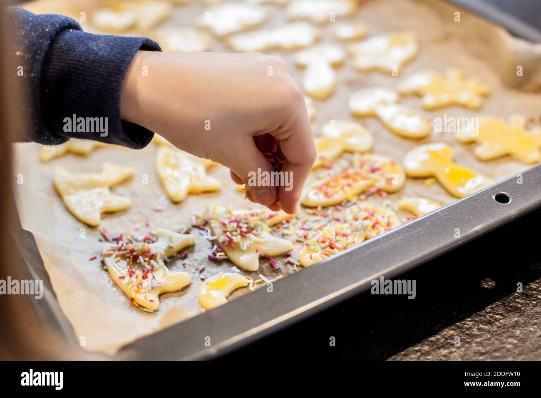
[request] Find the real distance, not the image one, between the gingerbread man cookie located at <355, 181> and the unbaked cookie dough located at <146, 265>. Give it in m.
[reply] 0.155 m
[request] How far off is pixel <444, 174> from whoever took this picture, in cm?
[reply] 53.7 cm
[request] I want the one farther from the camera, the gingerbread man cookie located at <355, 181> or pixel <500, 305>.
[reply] The gingerbread man cookie located at <355, 181>
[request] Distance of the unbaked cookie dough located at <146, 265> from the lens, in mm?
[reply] 461 mm
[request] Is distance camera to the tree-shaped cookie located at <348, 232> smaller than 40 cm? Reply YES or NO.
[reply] NO
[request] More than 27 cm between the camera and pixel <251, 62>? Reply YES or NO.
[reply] YES
